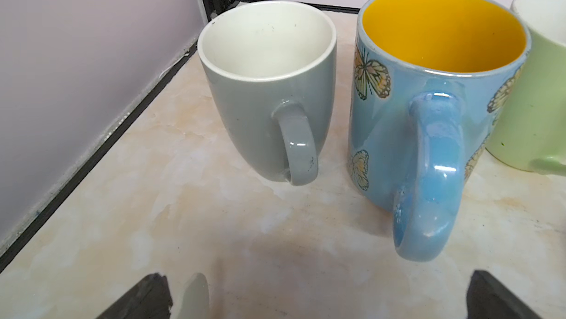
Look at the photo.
[INFO] the pale green mug located at x=556, y=109 L-R distance from jaws: right 14 cm
[INFO] the pale green mug located at x=556, y=109 height off gripper centerline, wrist view: up 1 cm
[INFO] the pale green mug located at x=556, y=109 along-axis offset from the gripper tips: 10 cm
